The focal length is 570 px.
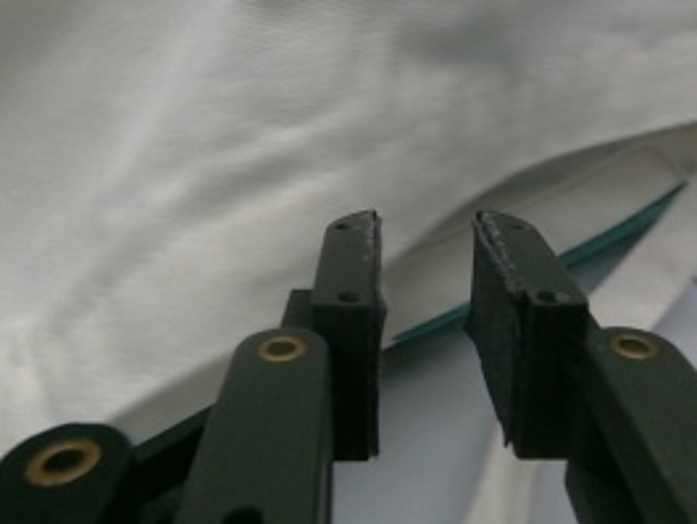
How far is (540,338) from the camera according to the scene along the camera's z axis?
0.075 meters

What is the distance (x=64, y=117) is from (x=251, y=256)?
0.075 meters

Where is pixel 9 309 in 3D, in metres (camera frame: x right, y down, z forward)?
(-0.105, 0.015, 0.186)

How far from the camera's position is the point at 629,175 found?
0.204 metres

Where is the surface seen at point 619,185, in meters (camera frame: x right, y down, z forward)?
(0.101, -0.028, 0.204)

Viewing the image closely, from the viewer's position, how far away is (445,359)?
0.215 metres

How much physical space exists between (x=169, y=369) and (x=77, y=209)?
0.058 metres

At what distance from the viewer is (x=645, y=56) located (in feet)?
0.561

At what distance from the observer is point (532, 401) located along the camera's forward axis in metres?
0.077

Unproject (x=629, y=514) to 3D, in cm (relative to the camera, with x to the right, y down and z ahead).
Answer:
(3.2, 2.8, 6.3)

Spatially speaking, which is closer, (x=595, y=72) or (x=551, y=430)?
(x=551, y=430)

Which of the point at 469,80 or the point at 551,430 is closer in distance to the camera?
the point at 551,430

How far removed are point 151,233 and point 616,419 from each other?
14.0 centimetres

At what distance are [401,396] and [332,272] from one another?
127 millimetres

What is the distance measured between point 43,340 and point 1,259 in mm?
31

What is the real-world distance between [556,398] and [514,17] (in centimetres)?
12.2

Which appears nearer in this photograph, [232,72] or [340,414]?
[340,414]

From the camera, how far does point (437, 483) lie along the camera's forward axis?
0.582 feet

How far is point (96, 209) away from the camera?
176 millimetres

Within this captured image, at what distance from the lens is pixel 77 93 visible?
0.581 ft

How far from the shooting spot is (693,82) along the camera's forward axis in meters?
0.173
